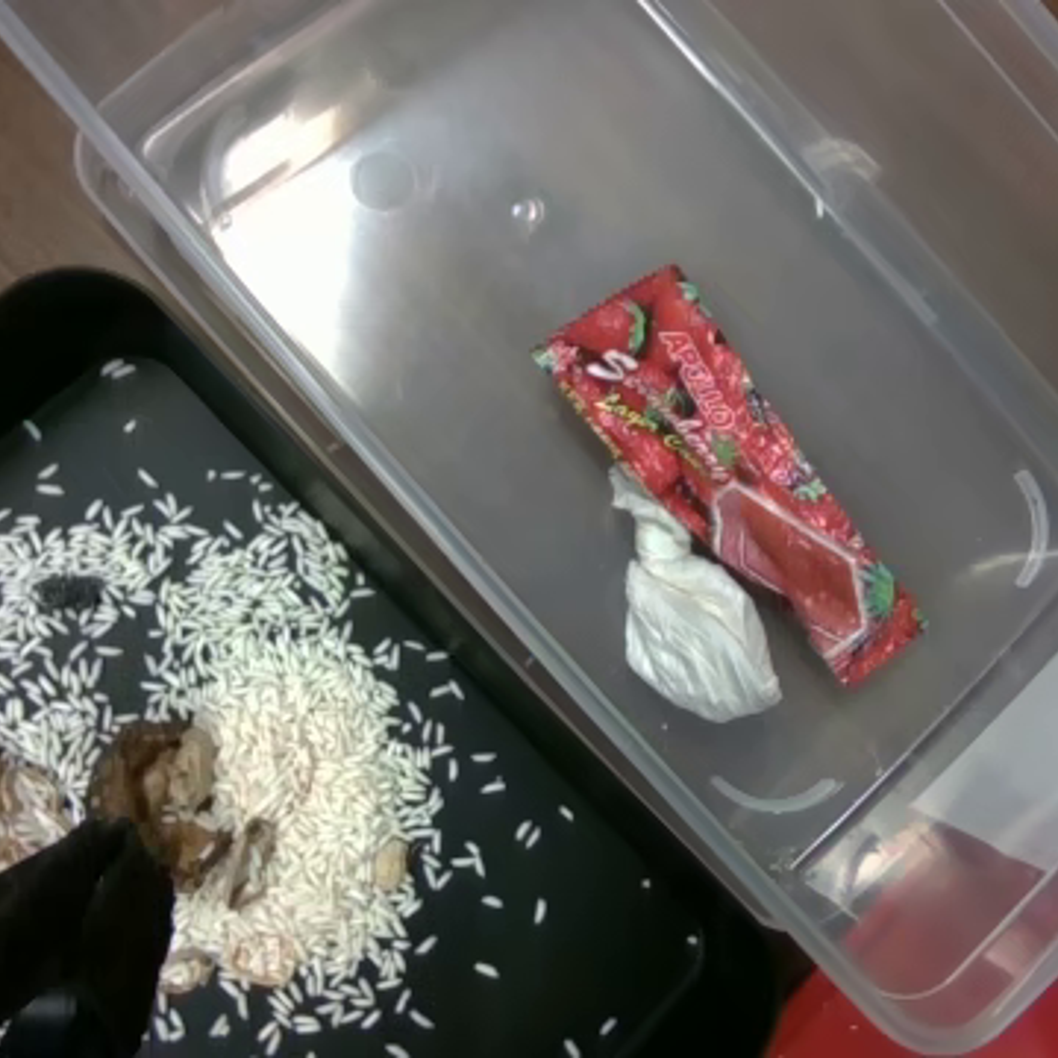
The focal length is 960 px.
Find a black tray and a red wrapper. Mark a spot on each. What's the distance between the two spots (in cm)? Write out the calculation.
Black tray: pixel (645, 950), depth: about 27.7 cm
Red wrapper: pixel (645, 365), depth: about 28.0 cm
Gap across the image: about 17.0 cm
Depth gap = 28.0 - 27.7 = 0.3 cm
Total distance = sqrt(gap across the image^2 + depth gap^2) = sqrt(17.0^2 + 0.3^2) = 17.0 cm
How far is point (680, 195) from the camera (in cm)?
31.0
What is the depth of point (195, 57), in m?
0.287
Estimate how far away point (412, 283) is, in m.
0.291
